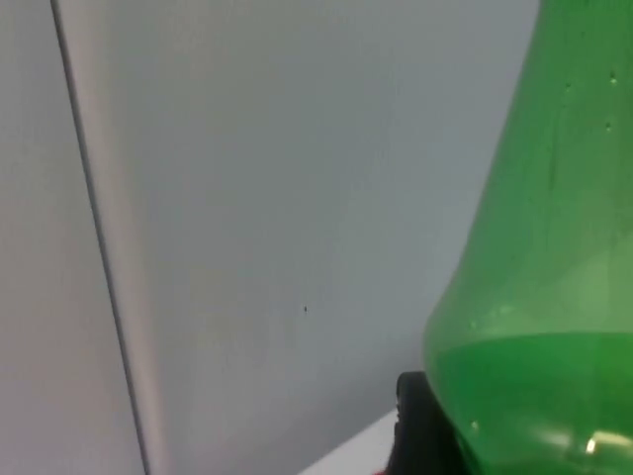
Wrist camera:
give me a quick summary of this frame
A glossy, translucent green object fills the right side in front of a plain grey panel with a dark seam, with a bit of something black at the bottom.
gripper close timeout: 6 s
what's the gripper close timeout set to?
It's set to 6 s.
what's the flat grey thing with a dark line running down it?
It looks like a plain wall or panel with a seam in it.
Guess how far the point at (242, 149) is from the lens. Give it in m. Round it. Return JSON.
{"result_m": 0.29}
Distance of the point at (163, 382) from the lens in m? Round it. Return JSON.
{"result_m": 0.29}
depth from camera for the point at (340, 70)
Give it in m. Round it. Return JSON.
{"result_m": 0.32}
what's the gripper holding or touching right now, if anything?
can't tell from this view
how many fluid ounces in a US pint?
16 fluid ounces
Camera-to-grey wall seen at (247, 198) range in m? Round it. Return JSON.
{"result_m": 0.30}
